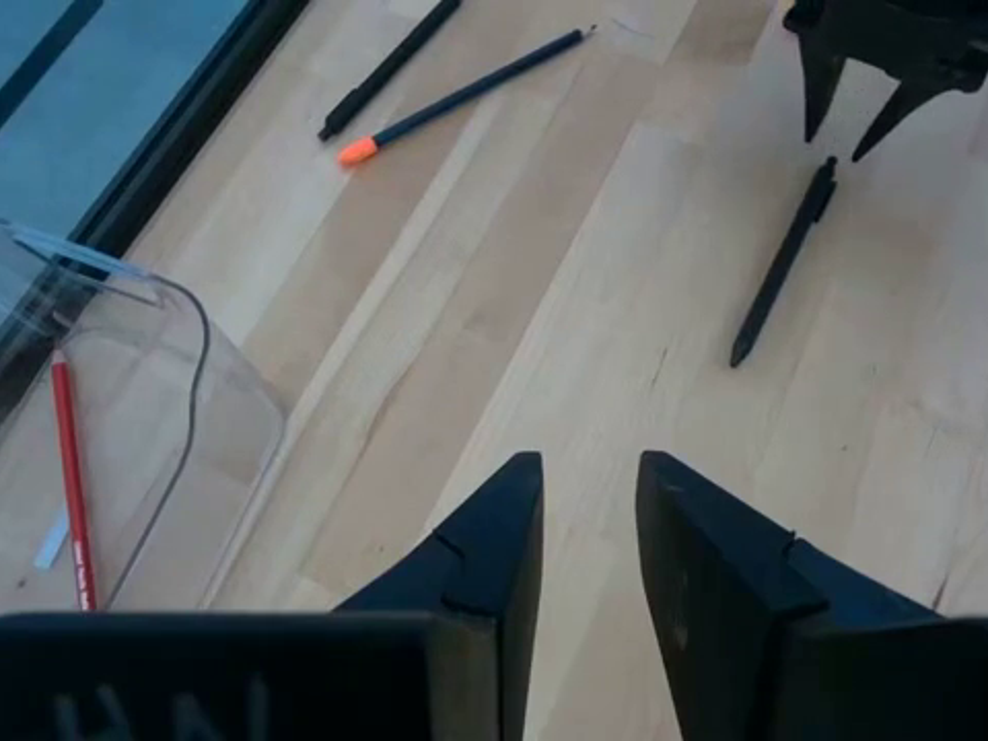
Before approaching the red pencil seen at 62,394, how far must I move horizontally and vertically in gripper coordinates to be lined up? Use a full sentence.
To center the red pencil seen at 62,394 on the tool axis, the gripper moves 10.6 in left and 3.1 in down.

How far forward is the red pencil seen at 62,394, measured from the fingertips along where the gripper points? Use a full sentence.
Depth-wise, along the approach, the red pencil seen at 62,394 lies in front of the fingers by 9.5 in.

